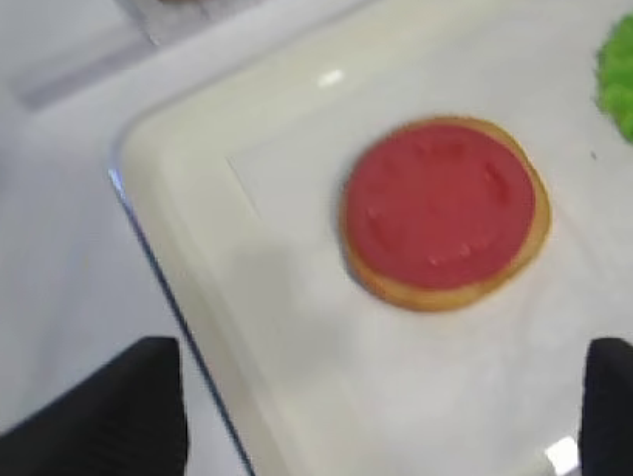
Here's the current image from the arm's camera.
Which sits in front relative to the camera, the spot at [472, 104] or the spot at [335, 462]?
spot at [335, 462]
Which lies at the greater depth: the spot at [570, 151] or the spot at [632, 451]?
spot at [570, 151]
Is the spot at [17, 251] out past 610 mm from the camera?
Nope
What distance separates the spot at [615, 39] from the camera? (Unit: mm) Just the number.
373
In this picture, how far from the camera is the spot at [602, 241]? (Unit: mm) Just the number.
338
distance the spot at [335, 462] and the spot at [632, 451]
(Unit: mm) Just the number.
238
